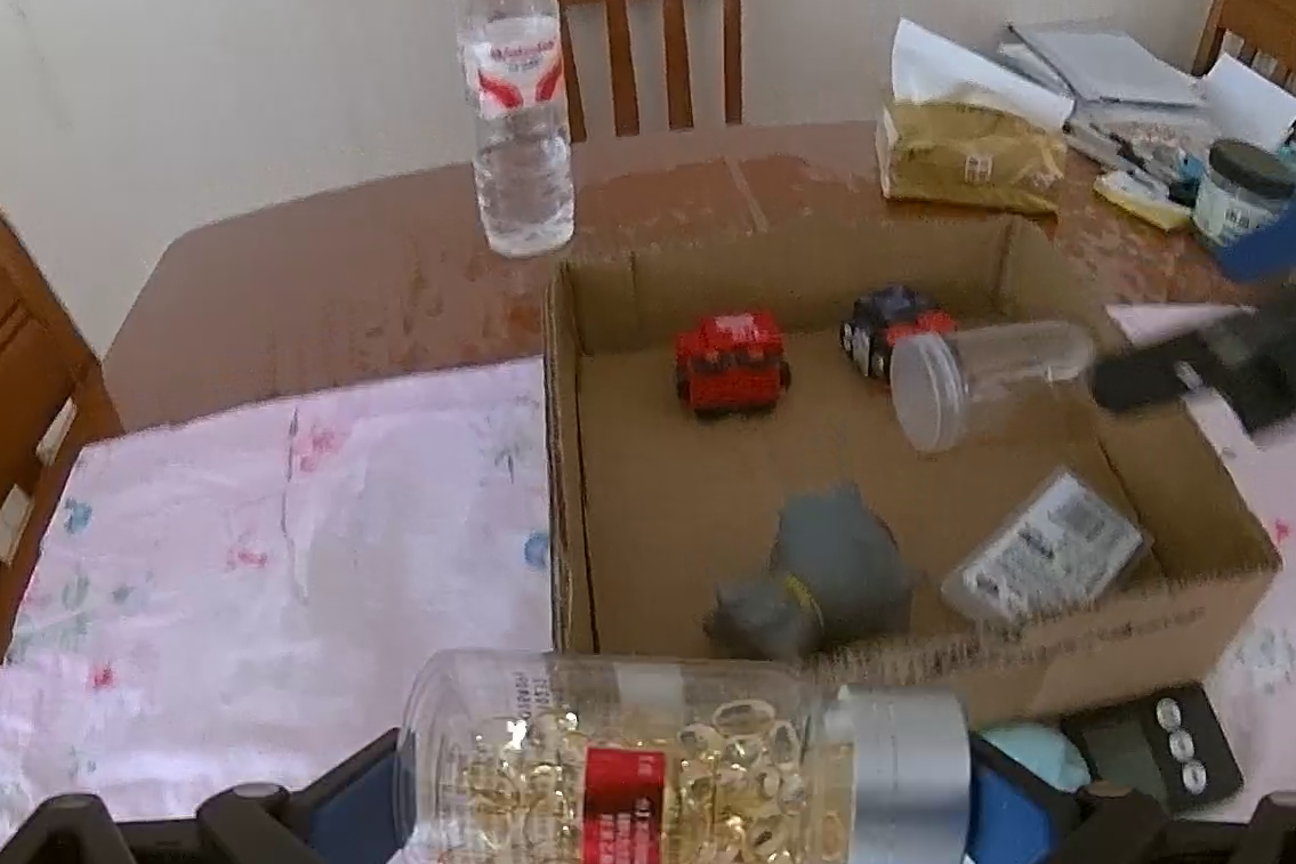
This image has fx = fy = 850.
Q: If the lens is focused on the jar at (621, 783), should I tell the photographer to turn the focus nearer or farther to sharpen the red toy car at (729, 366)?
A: Farther
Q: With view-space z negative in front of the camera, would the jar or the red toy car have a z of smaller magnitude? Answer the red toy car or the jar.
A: The jar
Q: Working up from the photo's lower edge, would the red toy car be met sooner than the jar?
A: No
